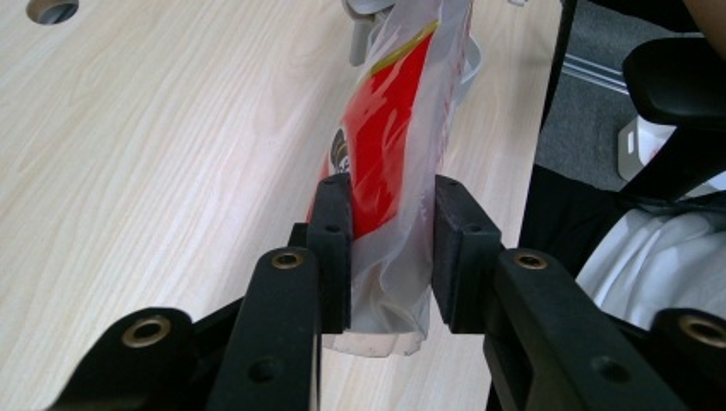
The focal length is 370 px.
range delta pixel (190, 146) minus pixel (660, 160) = -8.3 centimeters.
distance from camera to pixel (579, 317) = 6.1 centimeters.
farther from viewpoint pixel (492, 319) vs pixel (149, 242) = Pixel (149, 242).
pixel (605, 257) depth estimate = 39.0 centimeters.
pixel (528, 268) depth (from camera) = 7.6 centimeters.
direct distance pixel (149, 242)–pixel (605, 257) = 44.1 centimeters.
